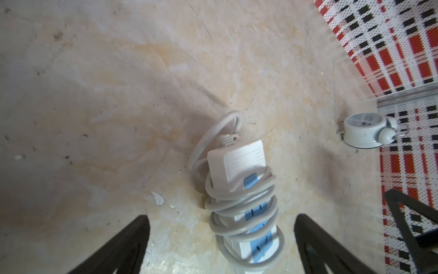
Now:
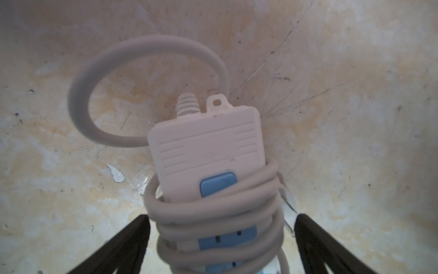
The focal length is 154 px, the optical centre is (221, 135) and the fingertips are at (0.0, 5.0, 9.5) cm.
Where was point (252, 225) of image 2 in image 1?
[265, 203]
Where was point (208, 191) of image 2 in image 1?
[247, 185]
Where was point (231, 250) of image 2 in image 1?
[260, 217]
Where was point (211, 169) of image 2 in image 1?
[248, 172]
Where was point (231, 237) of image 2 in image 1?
[257, 210]
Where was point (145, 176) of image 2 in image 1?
[179, 196]
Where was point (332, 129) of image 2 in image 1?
[277, 150]
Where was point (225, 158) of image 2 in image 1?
[252, 166]
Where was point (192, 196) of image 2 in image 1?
[241, 188]
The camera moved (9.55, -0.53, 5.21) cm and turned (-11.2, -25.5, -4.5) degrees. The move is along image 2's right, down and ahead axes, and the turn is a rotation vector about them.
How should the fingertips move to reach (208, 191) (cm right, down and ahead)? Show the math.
Match in image 1: (247, 185)
Lens distortion: small
With the camera's turn undone = (247, 185) rotated by (11.2, 25.5, 4.5) degrees = (322, 164)
Shift in x = 322 - 208 = 114 px
Pixels from centre = 322 - 221 = 101 px
Depth = (focal length × move right - pixels from centre × move ahead) / shift = (154 × 9.55 - 101 × 5.21) / 114 = (1470.7 - 526.21) / 114 = 944.49 / 114 = 8.3 cm
Right of the camera ≈ -0.7 cm
Down from the camera ≈ 2.8 cm
Offset = (right, down, depth) - fingertips = (-0.7, 2.8, 8.3) - (0.0, 5.0, 9.5) = (-0.7, -2.2, -1.2) cm
Between the fingers? no
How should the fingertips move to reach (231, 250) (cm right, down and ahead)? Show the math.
Match in image 1: (260, 217)
Lens distortion: small
With the camera's turn undone = (260, 217) rotated by (11.2, 25.5, 4.5) degrees = (333, 201)
Shift in x = 333 - 231 = 102 px
Pixels from centre = 333 - 221 = 112 px
Depth = (focal length × move right - pixels from centre × move ahead) / shift = (154 × 9.55 - 112 × 5.21) / 102 = (1470.7 - 583.52) / 102 = 887.18 / 102 = 8.7 cm
Right of the camera ≈ 0.6 cm
Down from the camera ≈ 6.1 cm
Offset = (right, down, depth) - fingertips = (0.6, 6.1, 8.7) - (0.0, 5.0, 9.5) = (0.6, 1.1, -0.8) cm
Between the fingers? yes
